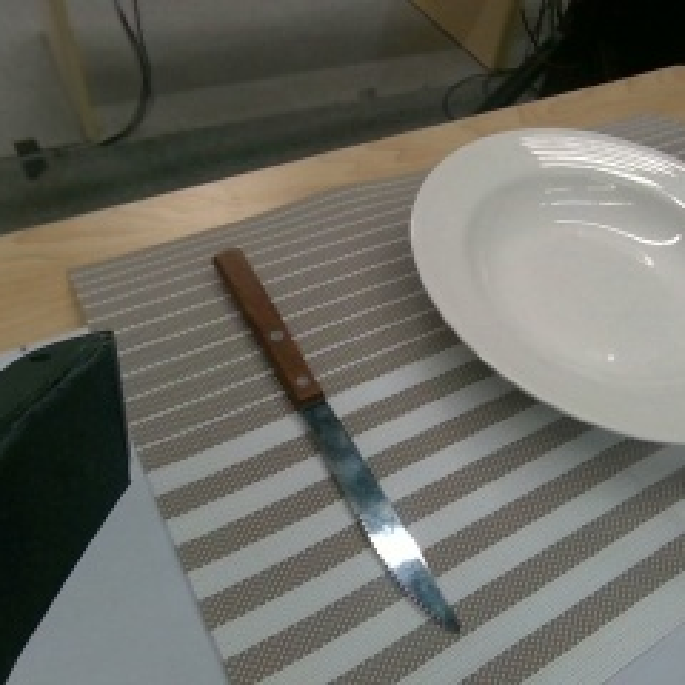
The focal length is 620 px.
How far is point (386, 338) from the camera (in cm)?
30.7
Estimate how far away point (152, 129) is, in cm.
153.4
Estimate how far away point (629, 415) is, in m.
0.257
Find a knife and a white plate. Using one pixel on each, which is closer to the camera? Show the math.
Knife: pixel (392, 540), depth: about 24.3 cm
White plate: pixel (612, 275), depth: about 34.4 cm
Compare the depths: 24.3 < 34.4
Closer: knife
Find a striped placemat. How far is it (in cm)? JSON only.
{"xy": [589, 529], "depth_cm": 25.7}
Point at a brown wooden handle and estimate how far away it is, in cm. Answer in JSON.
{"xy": [232, 264], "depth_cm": 31.2}
